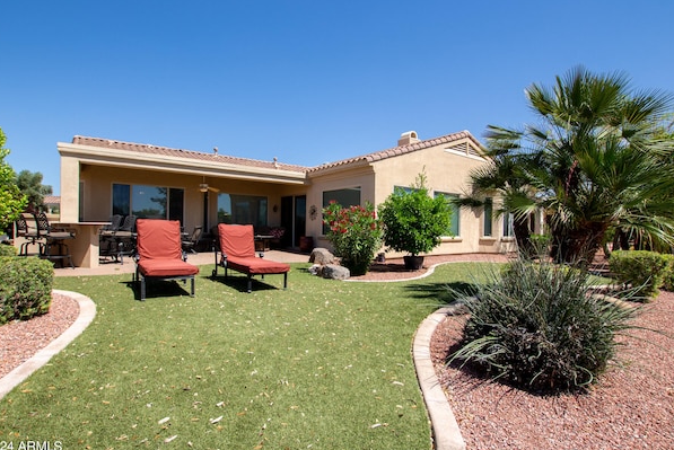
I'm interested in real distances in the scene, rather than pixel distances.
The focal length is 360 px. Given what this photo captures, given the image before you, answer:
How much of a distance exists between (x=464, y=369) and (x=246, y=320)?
10.6ft

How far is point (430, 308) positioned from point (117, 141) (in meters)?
14.6

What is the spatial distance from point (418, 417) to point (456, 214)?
553 inches

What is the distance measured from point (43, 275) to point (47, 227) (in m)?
6.16

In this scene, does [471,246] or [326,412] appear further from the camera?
[471,246]

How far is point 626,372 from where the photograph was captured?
398cm

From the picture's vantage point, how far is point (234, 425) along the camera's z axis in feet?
9.53

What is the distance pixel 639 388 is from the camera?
12.0ft

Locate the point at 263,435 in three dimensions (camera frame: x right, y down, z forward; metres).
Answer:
(-0.56, 1.62, 2.79)

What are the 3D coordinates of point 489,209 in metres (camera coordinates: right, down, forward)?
(4.10, -0.42, 9.70)

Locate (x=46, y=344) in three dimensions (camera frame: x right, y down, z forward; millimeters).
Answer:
(-3483, 1440, 4439)

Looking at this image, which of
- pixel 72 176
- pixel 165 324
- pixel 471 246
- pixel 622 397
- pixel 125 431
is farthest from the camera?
pixel 471 246

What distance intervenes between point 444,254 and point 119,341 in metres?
13.2

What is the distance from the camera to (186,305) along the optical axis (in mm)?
6418

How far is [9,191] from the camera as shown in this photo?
9462mm

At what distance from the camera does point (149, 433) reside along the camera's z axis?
2.77 meters

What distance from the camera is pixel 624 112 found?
6897 millimetres

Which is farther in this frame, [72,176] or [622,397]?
[72,176]

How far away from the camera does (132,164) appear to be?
12.2 metres

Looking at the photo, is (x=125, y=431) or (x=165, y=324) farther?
(x=165, y=324)

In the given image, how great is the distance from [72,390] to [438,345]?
3987mm

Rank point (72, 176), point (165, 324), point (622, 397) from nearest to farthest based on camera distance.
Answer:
point (622, 397), point (165, 324), point (72, 176)

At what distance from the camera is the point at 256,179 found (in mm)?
14982
